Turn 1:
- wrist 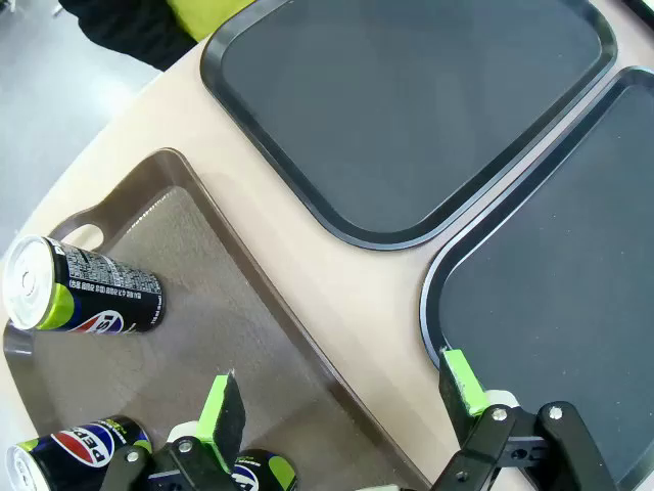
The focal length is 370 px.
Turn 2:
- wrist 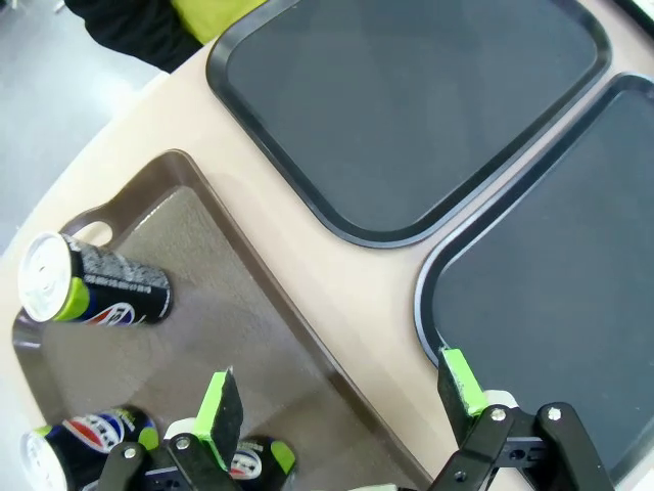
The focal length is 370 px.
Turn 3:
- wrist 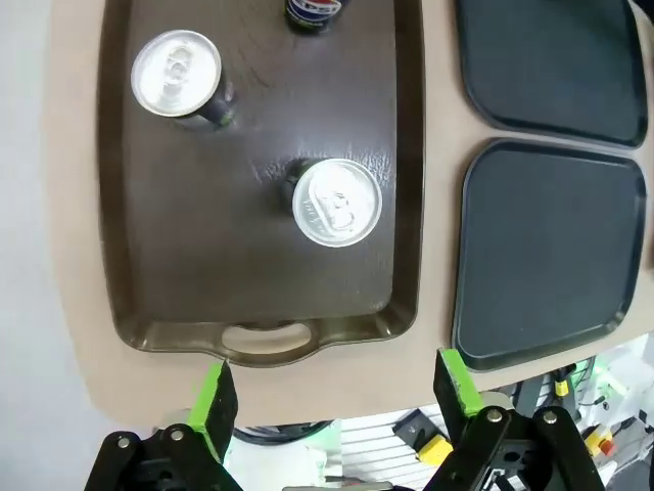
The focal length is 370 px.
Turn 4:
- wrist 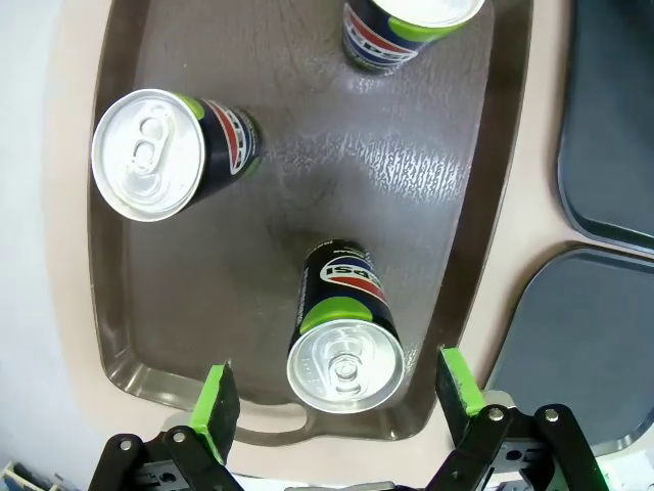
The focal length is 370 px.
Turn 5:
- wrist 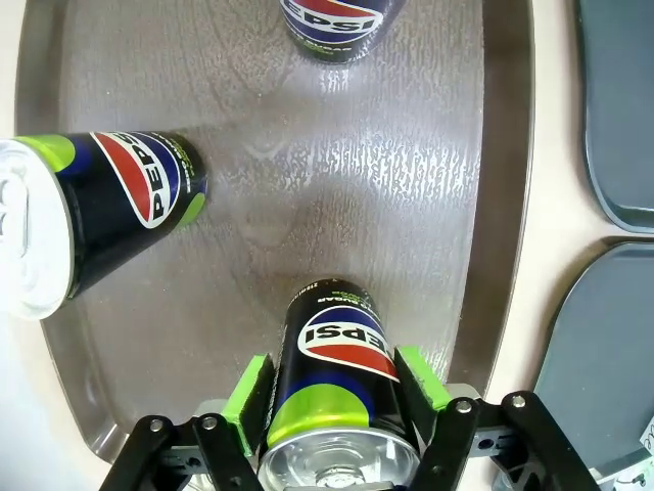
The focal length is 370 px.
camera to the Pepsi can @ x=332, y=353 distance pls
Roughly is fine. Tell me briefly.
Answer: 13 centimetres.
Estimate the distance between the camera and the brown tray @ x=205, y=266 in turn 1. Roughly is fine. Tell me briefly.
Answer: The depth is 26 centimetres.
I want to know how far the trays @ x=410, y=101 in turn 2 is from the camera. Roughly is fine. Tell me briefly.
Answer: The trays @ x=410, y=101 in turn 2 sits about 27 centimetres away.
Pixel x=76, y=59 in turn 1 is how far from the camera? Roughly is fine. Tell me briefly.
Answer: Close to 125 centimetres.
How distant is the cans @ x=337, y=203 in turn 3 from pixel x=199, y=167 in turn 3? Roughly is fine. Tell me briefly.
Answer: Roughly 16 centimetres.
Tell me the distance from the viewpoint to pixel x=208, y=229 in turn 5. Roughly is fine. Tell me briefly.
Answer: Estimated at 20 centimetres.
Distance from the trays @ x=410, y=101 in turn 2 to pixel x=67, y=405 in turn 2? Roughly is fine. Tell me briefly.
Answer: Best guess: 42 centimetres.
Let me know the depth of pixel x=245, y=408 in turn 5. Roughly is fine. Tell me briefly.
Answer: I'd estimate 11 centimetres.
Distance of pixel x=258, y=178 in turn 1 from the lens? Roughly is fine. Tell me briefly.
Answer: 27 centimetres from the camera.
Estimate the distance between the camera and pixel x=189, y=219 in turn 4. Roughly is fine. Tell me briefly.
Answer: I'd estimate 26 centimetres.
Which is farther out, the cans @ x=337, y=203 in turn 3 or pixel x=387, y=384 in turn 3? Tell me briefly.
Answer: I'd go with pixel x=387, y=384 in turn 3.
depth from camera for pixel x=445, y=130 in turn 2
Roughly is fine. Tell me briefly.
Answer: About 26 centimetres.
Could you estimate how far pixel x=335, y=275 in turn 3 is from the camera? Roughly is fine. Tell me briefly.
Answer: Estimated at 35 centimetres.
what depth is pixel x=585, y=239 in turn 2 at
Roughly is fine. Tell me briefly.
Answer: 24 centimetres.
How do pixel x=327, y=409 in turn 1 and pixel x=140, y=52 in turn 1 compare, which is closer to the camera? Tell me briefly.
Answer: Pixel x=327, y=409 in turn 1 is closest.
